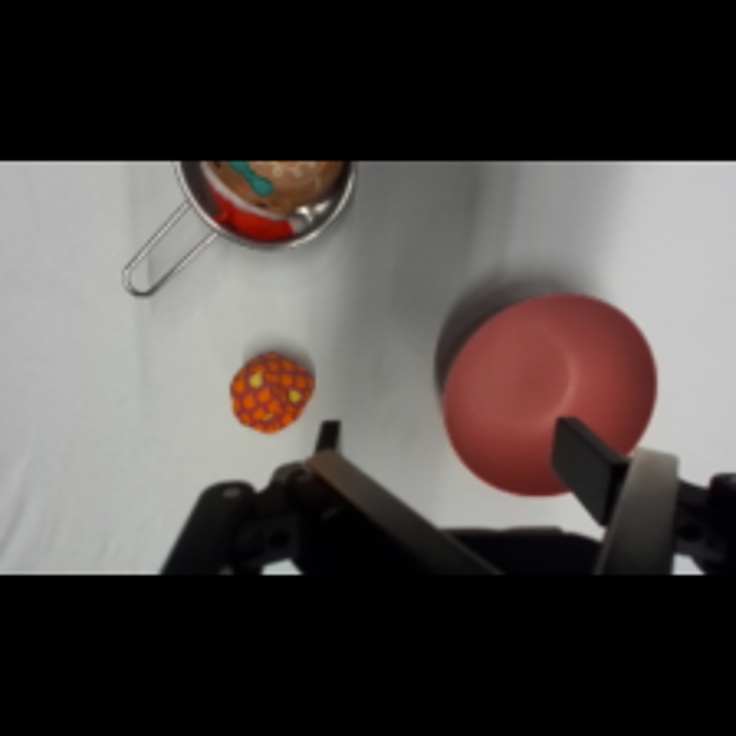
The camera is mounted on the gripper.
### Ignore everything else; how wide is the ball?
My estimate is 6.4 cm.

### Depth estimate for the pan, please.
Looks like 29.9 cm.

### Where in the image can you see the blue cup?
I can't find the blue cup in this picture.

